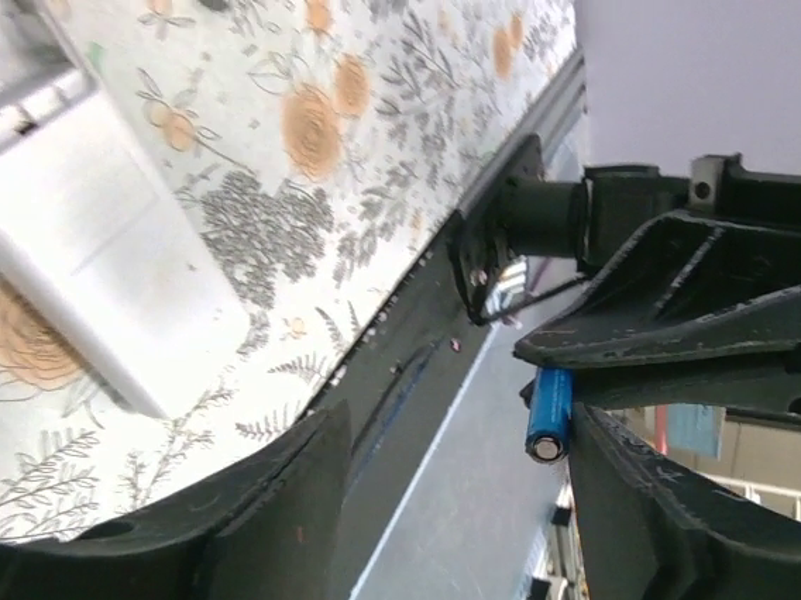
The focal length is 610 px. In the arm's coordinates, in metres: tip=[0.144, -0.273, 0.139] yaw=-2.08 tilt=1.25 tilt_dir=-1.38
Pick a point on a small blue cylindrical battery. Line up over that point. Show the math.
Small blue cylindrical battery: pixel (552, 386)
Spot straight below the gripper: (465, 420)
Error right in the image ≈ 0.019 m
Error up in the image ≈ 0.006 m
Image right, in the arm's axes = (cos(yaw), sin(yaw)) = (cos(-2.08), sin(-2.08)) = (-0.487, -0.873)
Image up, in the arm's axes = (-sin(yaw), cos(yaw)) = (0.873, -0.487)
Move = error right × image right + error up × image up = 0.019 × (-0.487, -0.873) + 0.006 × (0.873, -0.487) = (-0.004, -0.020) m
Target = tip + move = (0.144, -0.273) + (-0.004, -0.020) = (0.140, -0.293) m
Length of the move = √((-0.004)² + (-0.020)²) = 0.02040 m
Lined up already (within 0.02 m)? 0.02040 ≥ 0.02, so no
